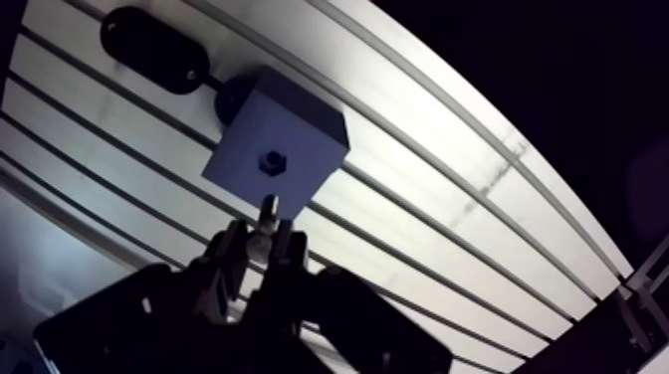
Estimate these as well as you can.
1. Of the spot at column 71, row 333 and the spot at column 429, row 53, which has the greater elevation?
The spot at column 71, row 333
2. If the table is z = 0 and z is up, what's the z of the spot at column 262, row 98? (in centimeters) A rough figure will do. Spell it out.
Seven centimetres
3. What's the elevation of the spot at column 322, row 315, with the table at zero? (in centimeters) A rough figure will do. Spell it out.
Twenty-one centimetres
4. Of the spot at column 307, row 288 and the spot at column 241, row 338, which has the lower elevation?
The spot at column 307, row 288
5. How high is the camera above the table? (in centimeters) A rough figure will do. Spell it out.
Thirty centimetres
